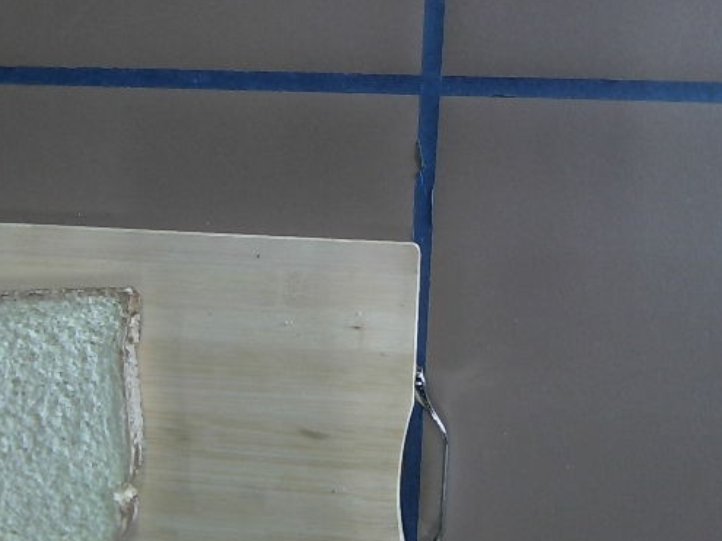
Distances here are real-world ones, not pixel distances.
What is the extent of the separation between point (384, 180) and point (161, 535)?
220mm

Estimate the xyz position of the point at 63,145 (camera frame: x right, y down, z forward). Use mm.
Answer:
(-160, -68, 362)

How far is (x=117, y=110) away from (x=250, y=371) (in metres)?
0.156

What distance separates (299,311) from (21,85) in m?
0.195

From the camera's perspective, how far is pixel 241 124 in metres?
0.353

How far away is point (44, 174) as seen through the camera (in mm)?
365

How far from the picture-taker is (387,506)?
0.349 m

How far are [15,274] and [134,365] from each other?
8.0 centimetres

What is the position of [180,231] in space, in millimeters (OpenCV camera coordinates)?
(-96, -21, 359)

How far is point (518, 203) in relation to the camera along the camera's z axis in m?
0.343

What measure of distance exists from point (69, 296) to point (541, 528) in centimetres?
27.0

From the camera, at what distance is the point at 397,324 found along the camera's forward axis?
340mm

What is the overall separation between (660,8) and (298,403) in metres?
0.269

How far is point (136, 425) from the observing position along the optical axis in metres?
0.355

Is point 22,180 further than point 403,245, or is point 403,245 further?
point 22,180

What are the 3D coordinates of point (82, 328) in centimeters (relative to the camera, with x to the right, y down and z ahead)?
(-14.1, 2.9, 34.4)

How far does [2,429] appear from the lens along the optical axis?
0.355 metres

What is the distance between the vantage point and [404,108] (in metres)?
0.345

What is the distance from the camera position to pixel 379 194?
349mm
